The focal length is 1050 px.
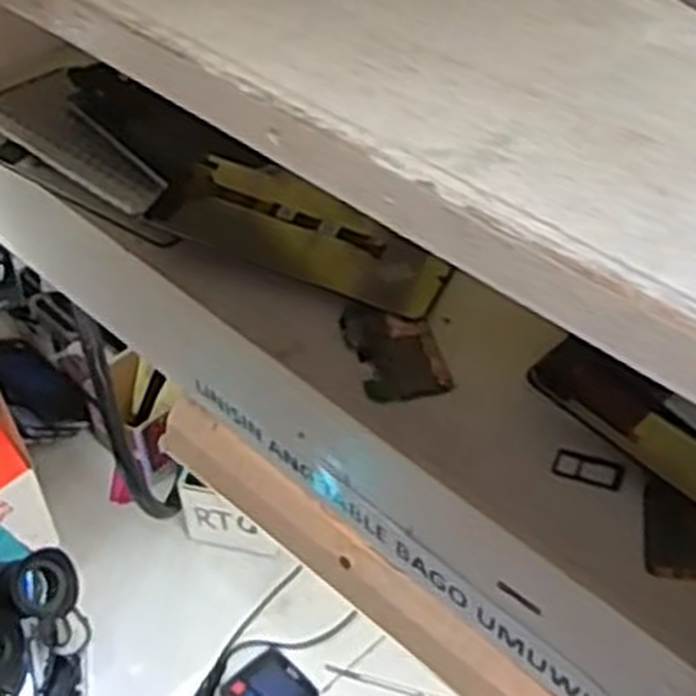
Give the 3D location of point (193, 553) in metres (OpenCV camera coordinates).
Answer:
(-0.160, 0.213, 1.068)

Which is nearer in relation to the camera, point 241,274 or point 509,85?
point 509,85

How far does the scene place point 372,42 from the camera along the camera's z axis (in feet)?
0.920

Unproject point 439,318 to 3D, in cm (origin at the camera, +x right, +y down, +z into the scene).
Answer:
(4.6, -1.5, 53.2)

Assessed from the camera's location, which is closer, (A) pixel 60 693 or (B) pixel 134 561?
(A) pixel 60 693

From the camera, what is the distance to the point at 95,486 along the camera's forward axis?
44.19 inches

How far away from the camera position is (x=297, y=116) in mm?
260

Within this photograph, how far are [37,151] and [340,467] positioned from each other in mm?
279

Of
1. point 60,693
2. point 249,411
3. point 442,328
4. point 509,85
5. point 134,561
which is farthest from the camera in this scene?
point 134,561

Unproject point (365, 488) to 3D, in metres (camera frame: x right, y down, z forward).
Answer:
(0.009, 0.070, 0.522)

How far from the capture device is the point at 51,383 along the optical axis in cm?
117.2

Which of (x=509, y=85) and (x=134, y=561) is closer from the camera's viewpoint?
(x=509, y=85)

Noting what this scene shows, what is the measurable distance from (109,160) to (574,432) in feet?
1.026

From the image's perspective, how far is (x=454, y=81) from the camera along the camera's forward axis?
0.267 m

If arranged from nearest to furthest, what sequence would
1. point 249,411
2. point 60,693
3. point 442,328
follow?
point 442,328 < point 249,411 < point 60,693

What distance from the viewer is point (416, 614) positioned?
0.533 meters

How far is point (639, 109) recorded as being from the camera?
25.5 cm

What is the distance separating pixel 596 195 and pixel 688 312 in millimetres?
40

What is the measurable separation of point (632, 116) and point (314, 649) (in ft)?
2.668

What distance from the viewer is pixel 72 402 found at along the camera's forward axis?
1.167m

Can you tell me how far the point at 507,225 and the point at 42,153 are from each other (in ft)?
1.545

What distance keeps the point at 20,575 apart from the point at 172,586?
1.126 feet

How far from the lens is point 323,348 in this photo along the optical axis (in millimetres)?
514
